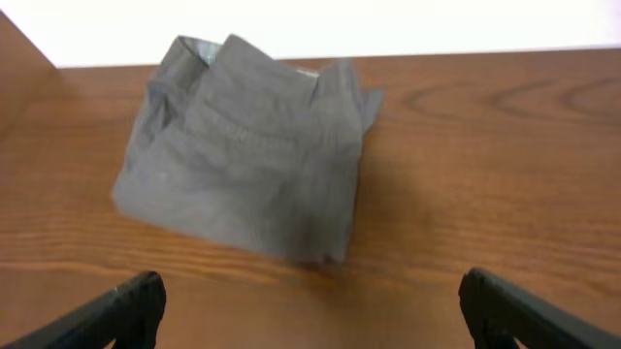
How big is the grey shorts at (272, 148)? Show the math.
Real size ≈ 26.8 cm
Endpoints: (138, 117), (357, 169)
Size in the image = √((357 − 138)² + (169 − 117)²) = 225 px
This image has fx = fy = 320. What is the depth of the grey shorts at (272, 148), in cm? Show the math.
Depth = focal length × real size / size in the image = 320 × 26.8 / 225 = 38.1 cm
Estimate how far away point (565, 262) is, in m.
0.31
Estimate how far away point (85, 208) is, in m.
0.39
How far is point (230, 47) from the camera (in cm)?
39.4
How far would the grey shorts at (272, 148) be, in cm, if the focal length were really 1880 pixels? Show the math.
Depth = focal length × real size / size in the image = 1880 × 26.8 / 225 = 223.9 cm
